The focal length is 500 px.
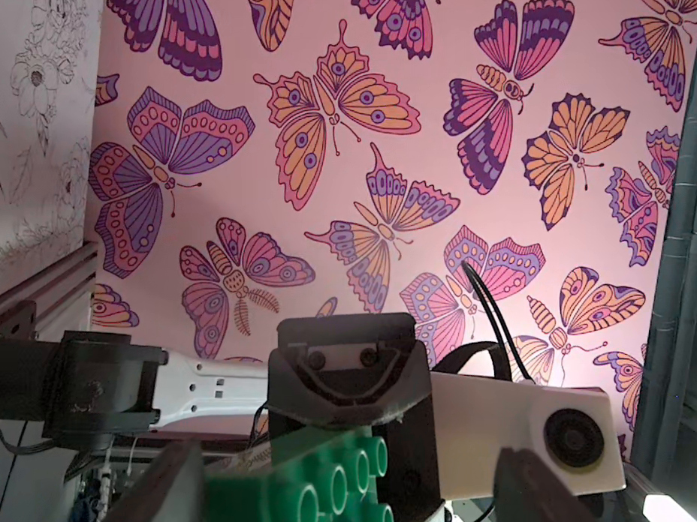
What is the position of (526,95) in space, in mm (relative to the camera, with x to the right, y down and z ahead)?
(280, -246, 766)

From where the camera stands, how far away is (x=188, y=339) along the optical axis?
0.785 m

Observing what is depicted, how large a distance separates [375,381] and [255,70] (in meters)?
0.603

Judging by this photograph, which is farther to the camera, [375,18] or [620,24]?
[620,24]

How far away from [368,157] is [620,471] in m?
0.601

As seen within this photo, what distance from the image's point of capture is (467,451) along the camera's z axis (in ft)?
0.741

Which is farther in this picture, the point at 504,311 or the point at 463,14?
the point at 504,311

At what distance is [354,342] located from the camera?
0.756 feet

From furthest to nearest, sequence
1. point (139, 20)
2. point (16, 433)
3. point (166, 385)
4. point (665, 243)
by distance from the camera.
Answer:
point (665, 243), point (139, 20), point (16, 433), point (166, 385)

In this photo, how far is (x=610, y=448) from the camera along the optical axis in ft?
0.670

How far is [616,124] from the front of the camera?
799 mm

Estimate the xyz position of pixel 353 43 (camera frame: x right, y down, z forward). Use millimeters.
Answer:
(7, -302, 711)

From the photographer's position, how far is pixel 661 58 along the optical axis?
78.3cm

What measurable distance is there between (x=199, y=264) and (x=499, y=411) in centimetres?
61.0

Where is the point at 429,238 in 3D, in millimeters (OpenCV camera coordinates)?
(127, -38, 800)

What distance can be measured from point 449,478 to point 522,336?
2.248 feet

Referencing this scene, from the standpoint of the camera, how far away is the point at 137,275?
751mm

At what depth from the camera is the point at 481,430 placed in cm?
22.5

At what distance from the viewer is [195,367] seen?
492 mm

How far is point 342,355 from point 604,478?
11.0cm

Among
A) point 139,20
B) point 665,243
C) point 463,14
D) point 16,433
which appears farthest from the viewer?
point 665,243

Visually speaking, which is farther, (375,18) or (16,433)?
(375,18)

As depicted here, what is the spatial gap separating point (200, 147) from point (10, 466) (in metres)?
0.408
